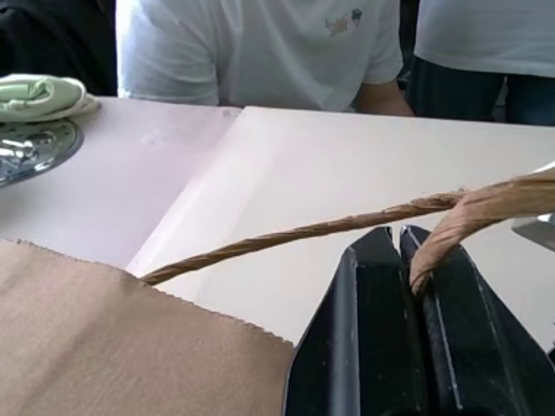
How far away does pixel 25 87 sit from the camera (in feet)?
2.078

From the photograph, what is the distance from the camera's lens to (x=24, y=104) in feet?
2.049

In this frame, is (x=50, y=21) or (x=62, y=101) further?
(x=50, y=21)

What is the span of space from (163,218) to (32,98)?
263mm

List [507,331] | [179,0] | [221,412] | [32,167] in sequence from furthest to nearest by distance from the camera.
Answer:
[179,0]
[32,167]
[221,412]
[507,331]

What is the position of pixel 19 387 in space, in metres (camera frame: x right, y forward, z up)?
(-0.047, 0.110, -0.033)

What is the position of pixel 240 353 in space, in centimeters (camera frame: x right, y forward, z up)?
(-0.7, 11.0, -2.8)

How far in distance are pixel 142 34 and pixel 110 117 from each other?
0.180 metres

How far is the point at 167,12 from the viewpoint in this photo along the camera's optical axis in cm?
78.1

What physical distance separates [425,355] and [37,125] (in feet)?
2.095

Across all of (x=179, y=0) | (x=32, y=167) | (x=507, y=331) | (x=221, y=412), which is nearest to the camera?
(x=507, y=331)

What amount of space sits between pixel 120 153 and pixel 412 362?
551 millimetres

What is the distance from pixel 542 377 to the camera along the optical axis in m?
0.061

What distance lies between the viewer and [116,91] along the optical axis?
2.976ft

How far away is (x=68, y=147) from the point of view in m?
0.592

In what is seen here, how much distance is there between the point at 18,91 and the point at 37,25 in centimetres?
28.0

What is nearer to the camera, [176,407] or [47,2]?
[176,407]

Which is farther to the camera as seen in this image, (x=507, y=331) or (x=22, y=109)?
(x=22, y=109)

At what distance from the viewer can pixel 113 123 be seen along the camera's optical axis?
0.658 meters

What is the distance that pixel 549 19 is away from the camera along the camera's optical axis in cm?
90.5

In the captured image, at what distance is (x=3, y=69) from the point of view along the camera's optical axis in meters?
0.875

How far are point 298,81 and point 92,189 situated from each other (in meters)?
0.411

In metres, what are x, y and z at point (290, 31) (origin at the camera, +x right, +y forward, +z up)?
(0.019, 0.811, 0.246)
